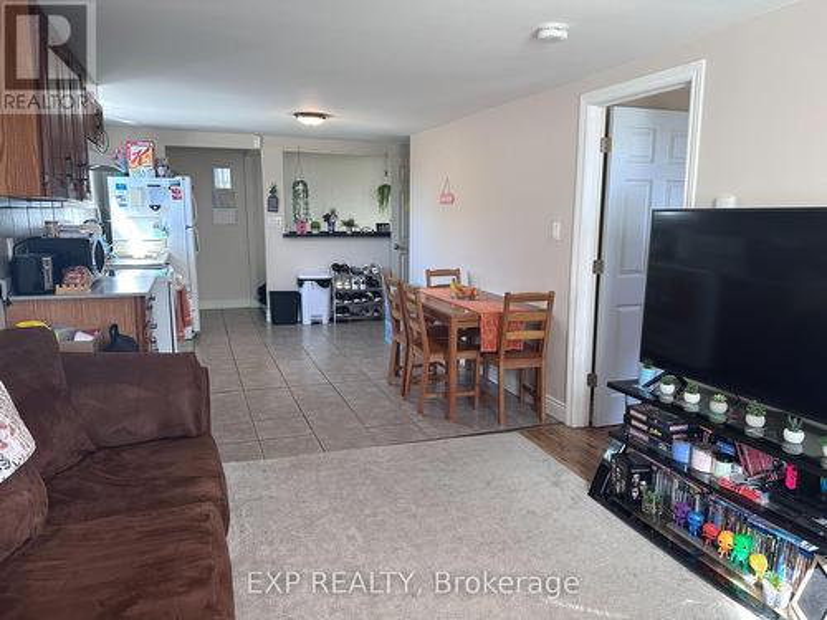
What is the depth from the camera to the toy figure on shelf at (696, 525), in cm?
243.5
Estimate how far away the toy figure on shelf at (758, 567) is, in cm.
213.5
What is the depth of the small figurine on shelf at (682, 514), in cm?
252.1
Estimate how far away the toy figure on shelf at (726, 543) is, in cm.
228.3
